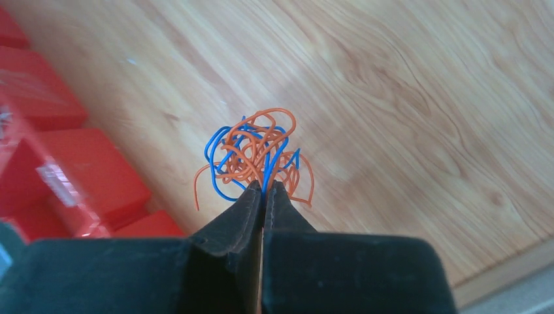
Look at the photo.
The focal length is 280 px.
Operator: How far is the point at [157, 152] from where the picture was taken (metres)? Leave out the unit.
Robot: 0.302
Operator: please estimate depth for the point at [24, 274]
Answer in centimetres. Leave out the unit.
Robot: 3.2
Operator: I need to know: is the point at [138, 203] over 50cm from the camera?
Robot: no
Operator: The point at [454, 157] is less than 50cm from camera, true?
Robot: yes
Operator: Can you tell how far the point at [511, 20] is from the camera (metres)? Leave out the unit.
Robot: 0.188
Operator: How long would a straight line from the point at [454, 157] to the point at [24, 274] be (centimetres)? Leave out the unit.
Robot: 24.6
